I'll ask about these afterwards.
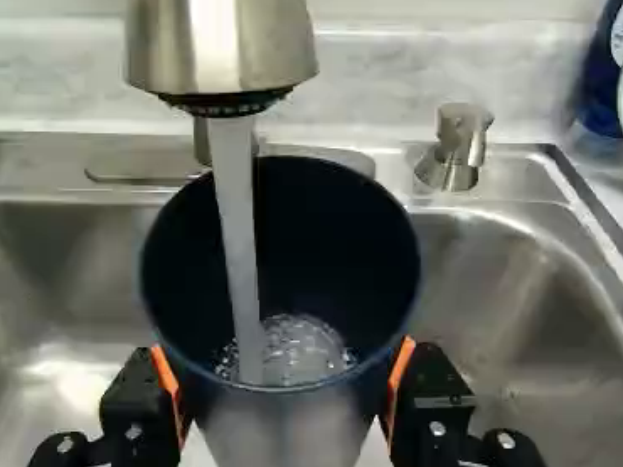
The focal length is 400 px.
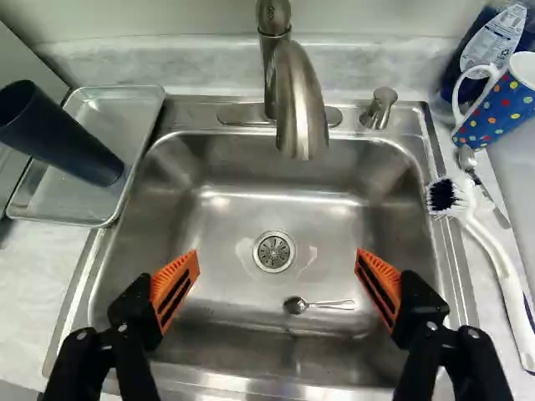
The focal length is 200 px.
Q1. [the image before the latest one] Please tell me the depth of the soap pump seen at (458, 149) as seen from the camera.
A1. 327 mm.

